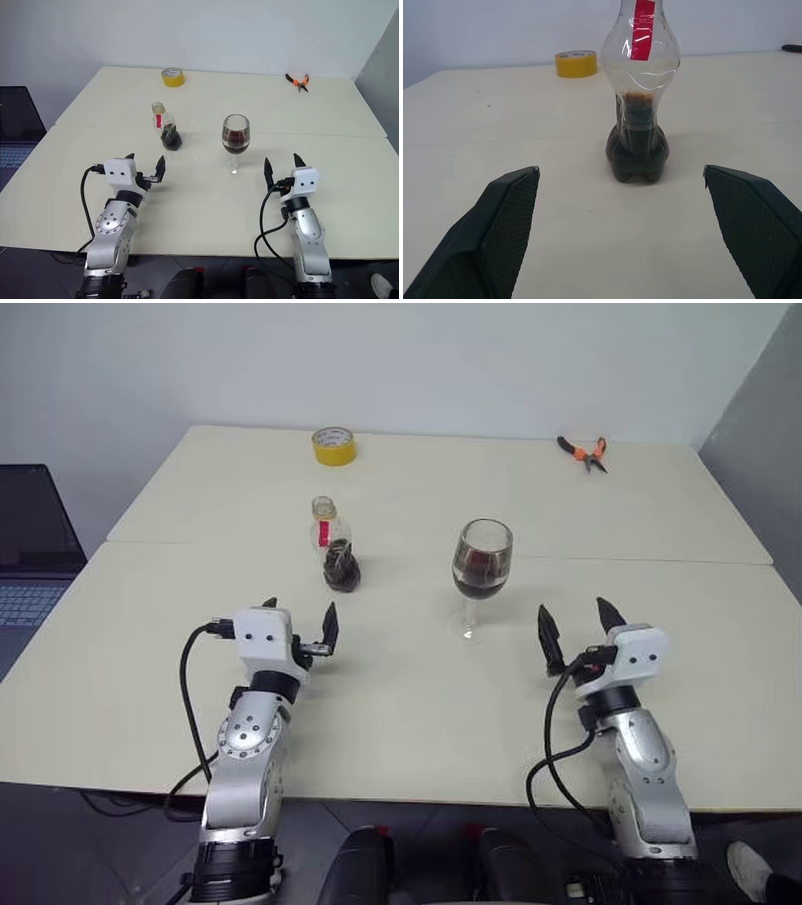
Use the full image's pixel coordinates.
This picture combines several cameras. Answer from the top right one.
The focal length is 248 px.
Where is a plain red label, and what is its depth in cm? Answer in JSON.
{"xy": [642, 30], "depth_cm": 15.2}
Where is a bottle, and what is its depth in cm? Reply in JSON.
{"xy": [640, 93], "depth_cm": 17.0}
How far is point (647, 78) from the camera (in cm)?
16.3
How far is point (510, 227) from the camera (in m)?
0.072
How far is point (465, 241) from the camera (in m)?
0.057
